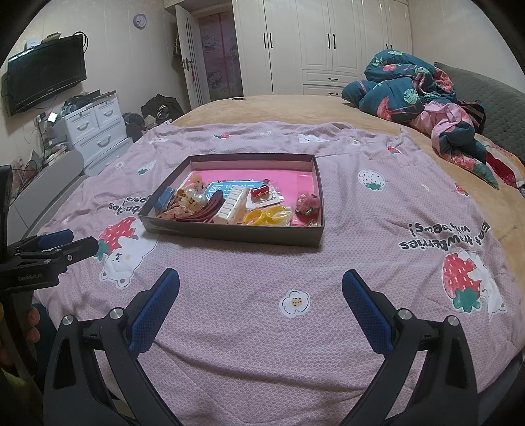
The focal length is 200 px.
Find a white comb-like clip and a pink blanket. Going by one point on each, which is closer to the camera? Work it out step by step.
White comb-like clip: at (228, 215), depth ≈ 29.1 cm
Pink blanket: at (232, 357), depth ≈ 16.7 cm
Compare the depths: 16.7 < 29.1
Closer: pink blanket
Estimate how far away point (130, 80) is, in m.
1.470
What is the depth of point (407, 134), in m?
0.544
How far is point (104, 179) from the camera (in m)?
0.485
